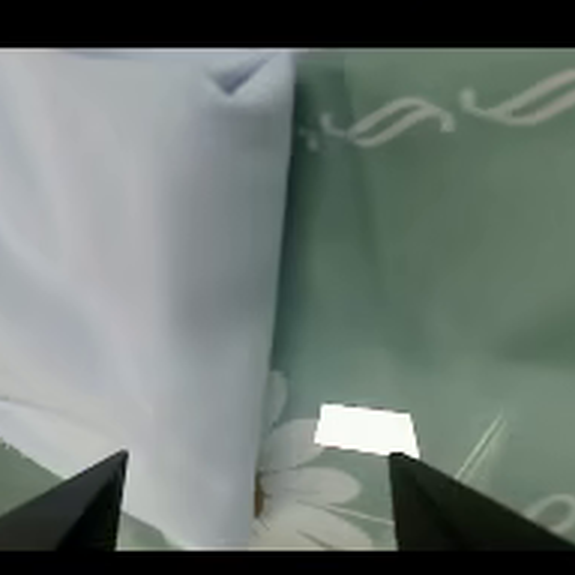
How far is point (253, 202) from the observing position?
18.9 cm

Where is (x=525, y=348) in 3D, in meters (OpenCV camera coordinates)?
(0.056, 0.015, 0.165)

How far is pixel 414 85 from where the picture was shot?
15.5cm

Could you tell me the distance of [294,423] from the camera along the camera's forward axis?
222 mm

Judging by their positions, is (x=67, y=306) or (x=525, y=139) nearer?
(x=525, y=139)

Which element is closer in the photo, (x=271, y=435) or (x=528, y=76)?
(x=528, y=76)

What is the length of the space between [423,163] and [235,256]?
6.3 centimetres

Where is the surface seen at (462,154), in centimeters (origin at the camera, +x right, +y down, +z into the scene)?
(3.8, -2.9, 15.5)

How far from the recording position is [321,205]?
7.14 inches

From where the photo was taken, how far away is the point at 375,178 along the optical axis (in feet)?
0.556

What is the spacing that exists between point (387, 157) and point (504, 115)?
0.028 meters

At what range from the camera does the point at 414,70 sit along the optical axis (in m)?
0.154

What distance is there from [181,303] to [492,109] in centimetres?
10.8

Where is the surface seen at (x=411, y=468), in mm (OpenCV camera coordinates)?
(33, 47, 179)

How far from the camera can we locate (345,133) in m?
0.169

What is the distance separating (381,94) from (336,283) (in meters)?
0.052

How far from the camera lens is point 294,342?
8.16 inches

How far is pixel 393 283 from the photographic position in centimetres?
17.8

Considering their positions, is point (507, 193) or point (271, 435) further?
point (271, 435)

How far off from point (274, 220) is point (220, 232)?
17 mm

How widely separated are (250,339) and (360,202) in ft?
0.197
